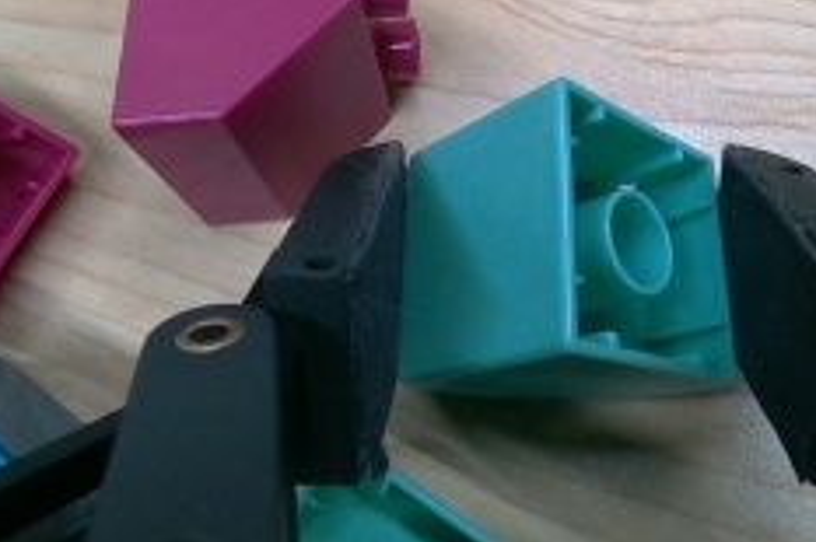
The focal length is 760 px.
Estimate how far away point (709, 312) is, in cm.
9.4
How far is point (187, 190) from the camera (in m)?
0.103
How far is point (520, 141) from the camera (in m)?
0.085
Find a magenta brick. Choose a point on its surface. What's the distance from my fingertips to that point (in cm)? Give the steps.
Where the fingertips would meet: at (559, 225), depth ≈ 11.2 cm
Magenta brick: at (271, 33), depth ≈ 9.3 cm
Forward = object depth − fingertip depth = 9.3 − 11.2 = -1.9 cm
Right of the fingertips ≈ -3.7 cm
Down from the fingertips ≈ -2.5 cm
Total distance = √(forward² + right² + down²) = √((-1.9)² + (-3.7)² + (-2.5)²) = 4.9 cm
